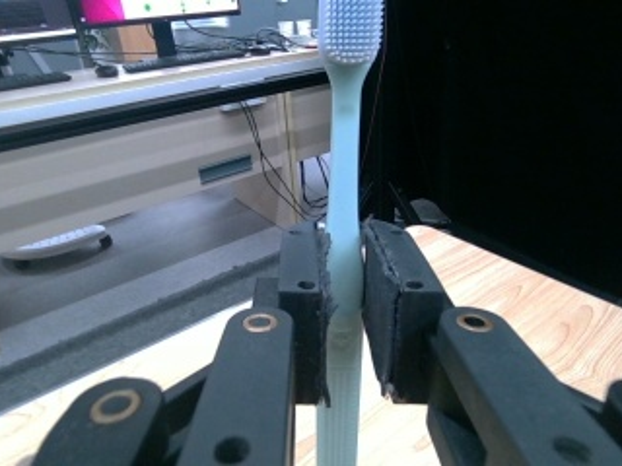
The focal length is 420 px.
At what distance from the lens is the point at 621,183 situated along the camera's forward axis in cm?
98.1

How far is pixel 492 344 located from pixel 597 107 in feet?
3.737

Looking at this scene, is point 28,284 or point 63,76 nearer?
point 63,76

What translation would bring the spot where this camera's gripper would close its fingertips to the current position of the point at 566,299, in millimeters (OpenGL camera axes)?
(264, -64, -339)

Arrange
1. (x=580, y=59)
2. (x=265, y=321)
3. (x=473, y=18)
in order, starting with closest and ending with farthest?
(x=265, y=321)
(x=580, y=59)
(x=473, y=18)

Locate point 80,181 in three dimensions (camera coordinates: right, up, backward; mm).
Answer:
(-761, 170, -1366)

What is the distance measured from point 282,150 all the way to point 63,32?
0.948m

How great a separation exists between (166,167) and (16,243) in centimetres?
53.8

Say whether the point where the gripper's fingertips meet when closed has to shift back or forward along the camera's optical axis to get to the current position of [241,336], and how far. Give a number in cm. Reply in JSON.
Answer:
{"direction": "back", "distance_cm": 4.7}

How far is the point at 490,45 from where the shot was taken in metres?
1.149

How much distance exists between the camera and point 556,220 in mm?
1148

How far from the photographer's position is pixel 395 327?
0.262ft

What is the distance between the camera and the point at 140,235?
7.024 feet

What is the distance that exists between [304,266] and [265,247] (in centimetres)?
188.0

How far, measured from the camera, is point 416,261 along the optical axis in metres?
0.087

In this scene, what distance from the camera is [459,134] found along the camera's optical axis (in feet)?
4.400

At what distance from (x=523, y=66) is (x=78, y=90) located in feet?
4.095

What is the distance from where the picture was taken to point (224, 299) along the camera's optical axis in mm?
1635

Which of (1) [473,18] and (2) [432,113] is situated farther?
(2) [432,113]

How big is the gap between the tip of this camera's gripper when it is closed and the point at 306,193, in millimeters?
2030

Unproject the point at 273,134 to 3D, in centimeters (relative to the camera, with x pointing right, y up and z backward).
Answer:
(-15.8, 40.5, -173.9)

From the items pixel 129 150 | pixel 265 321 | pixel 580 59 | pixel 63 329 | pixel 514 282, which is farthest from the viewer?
pixel 63 329

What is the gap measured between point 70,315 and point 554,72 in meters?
1.768

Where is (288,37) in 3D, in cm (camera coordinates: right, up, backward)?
(-10.2, 88.2, -189.8)

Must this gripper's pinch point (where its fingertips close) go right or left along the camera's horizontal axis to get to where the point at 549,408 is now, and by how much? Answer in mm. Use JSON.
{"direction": "right", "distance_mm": 24}

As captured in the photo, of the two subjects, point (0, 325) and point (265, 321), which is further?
point (0, 325)

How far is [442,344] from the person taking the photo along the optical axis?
7.2 centimetres
